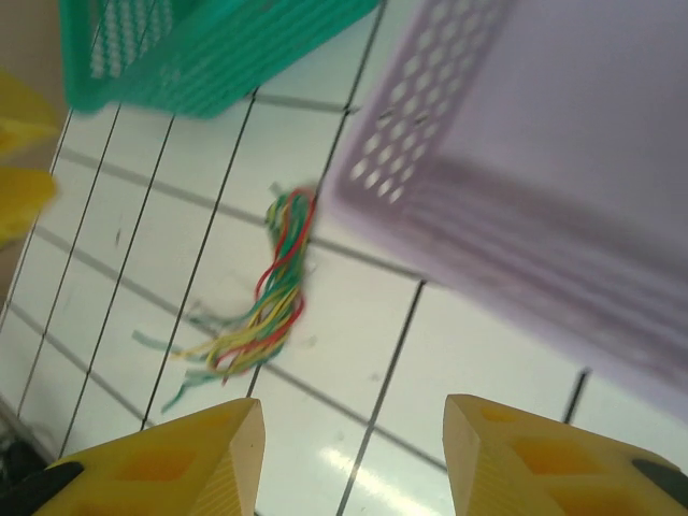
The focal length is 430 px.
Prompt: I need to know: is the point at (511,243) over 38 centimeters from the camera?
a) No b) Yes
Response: a

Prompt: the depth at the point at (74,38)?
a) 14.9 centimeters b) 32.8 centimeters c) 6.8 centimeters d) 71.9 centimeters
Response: b

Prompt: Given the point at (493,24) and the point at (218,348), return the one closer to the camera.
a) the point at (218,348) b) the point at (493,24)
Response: b

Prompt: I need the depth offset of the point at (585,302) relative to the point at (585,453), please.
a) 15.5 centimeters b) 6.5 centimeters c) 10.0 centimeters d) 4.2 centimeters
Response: a

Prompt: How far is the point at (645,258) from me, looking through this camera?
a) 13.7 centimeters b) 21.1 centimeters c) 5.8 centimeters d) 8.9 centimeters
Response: b

